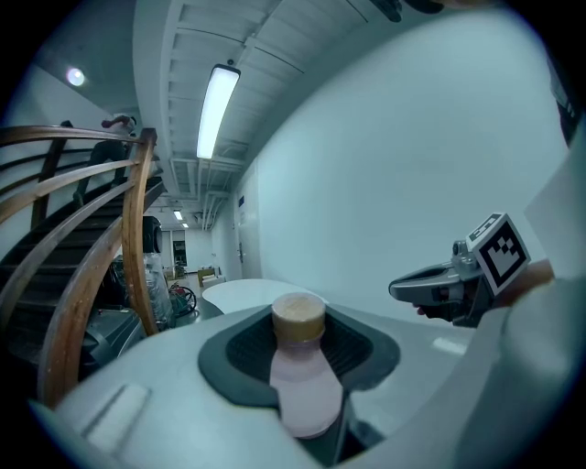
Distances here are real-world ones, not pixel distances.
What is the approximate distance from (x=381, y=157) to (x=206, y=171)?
2490 mm

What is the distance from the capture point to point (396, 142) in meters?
0.427

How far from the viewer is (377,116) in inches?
18.07

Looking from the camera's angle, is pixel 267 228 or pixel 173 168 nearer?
pixel 267 228

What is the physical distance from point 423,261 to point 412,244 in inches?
3.01

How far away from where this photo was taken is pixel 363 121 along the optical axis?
1.687 ft

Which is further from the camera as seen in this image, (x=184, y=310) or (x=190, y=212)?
(x=190, y=212)

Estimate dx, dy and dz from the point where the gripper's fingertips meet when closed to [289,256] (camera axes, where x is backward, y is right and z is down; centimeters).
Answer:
(-93.3, -4.5, 10.5)

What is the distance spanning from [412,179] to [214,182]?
2.927m

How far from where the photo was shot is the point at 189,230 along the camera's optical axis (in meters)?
3.790

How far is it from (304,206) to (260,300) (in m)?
0.648

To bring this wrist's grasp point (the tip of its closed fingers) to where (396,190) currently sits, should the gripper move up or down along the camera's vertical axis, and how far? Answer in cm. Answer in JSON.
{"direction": "up", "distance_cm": 23.5}

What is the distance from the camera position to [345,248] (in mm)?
665

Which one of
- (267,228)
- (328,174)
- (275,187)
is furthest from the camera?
(267,228)

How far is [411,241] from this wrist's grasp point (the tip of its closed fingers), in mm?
535

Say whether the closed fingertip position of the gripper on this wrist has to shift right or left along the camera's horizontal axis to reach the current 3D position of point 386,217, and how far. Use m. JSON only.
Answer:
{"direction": "right", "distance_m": 0.366}

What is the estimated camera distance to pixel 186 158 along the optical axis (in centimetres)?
147.2

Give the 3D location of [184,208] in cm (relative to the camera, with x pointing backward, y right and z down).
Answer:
(-320.1, -303.3, -76.5)

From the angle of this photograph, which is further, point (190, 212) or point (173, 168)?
point (190, 212)

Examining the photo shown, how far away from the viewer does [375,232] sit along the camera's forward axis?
0.543 metres

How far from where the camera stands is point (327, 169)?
72.3 cm

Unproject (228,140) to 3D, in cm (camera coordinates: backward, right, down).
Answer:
(-154.3, -88.8, -128.4)

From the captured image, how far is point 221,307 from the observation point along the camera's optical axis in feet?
2.189

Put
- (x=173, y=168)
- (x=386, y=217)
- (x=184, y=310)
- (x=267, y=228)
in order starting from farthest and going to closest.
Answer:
(x=184, y=310), (x=173, y=168), (x=267, y=228), (x=386, y=217)

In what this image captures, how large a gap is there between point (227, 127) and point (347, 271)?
195.3cm

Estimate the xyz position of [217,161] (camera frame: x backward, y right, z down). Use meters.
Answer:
(-1.653, -1.075, -1.039)

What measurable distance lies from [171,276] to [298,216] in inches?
225.21
